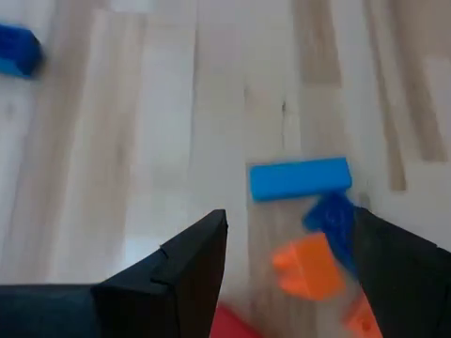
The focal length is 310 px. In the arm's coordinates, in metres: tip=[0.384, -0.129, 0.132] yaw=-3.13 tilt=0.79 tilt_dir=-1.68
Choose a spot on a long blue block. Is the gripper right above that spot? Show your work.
Long blue block: pixel (289, 179)
Going straight down, the gripper lands at: (254, 267)
Offset right in the image ~ 0.024 m
Offset up in the image ~ 0.061 m
Image right, in the arm's axes = (cos(yaw), sin(yaw)) = (cos(-3.13), sin(-3.13)) = (-1.000, -0.012)
Image up, in the arm's axes = (-sin(yaw), cos(yaw)) = (0.012, -1.000)
Move = offset right * image right + offset up * image up = 0.024 * (-1.000, -0.012) + 0.061 * (0.012, -1.000) = (-0.023, -0.061) m
New position = tip + move = (0.384, -0.129) + (-0.023, -0.061) = (0.361, -0.190) m
Distance to move = sqrt((-0.023)**2 + (-0.061)**2) = 0.065 m
Lined up (within 0.02 m)? 0.065 >= 0.02, so no
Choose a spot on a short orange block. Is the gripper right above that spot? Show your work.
Short orange block: pixel (310, 280)
Going straight down, the gripper lands at: (254, 267)
Offset right in the image ~ 0.024 m
Offset up in the image ~ -0.014 m
Image right, in the arm's axes = (cos(yaw), sin(yaw)) = (cos(-3.13), sin(-3.13)) = (-1.000, -0.012)
Image up, in the arm's axes = (-sin(yaw), cos(yaw)) = (0.012, -1.000)
Move = offset right * image right + offset up * image up = 0.024 * (-1.000, -0.012) + (-0.014) * (0.012, -1.000) = (-0.024, 0.014) m
New position = tip + move = (0.384, -0.129) + (-0.024, 0.014) = (0.360, -0.115) m
Distance to move = sqrt((-0.024)**2 + 0.014**2) = 0.028 m
Lined up (within 0.02 m)? 0.028 >= 0.02, so no
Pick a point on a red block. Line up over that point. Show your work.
Red block: pixel (225, 323)
Going straight down, the gripper lands at: (254, 267)
Offset right in the image ~ -0.019 m
Offset up in the image ~ -0.035 m
Image right, in the arm's axes = (cos(yaw), sin(yaw)) = (cos(-3.13), sin(-3.13)) = (-1.000, -0.012)
Image up, in the arm's axes = (-sin(yaw), cos(yaw)) = (0.012, -1.000)
Move = offset right * image right + offset up * image up = -0.019 * (-1.000, -0.012) + (-0.035) * (0.012, -1.000) = (0.019, 0.035) m
New position = tip + move = (0.384, -0.129) + (0.019, 0.035) = (0.403, -0.094) m
Distance to move = sqrt(0.019**2 + 0.035**2) = 0.040 m
Already lined up (within 0.02 m)? 0.040 >= 0.02, so no
